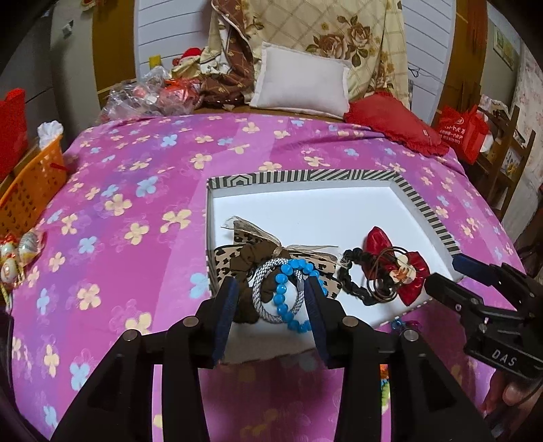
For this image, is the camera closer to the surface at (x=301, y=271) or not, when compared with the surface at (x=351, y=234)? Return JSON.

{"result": true}

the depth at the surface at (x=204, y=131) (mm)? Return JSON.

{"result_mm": 462}

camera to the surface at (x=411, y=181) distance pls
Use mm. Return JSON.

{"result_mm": 388}

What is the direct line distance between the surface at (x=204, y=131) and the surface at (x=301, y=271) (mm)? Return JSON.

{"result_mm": 435}

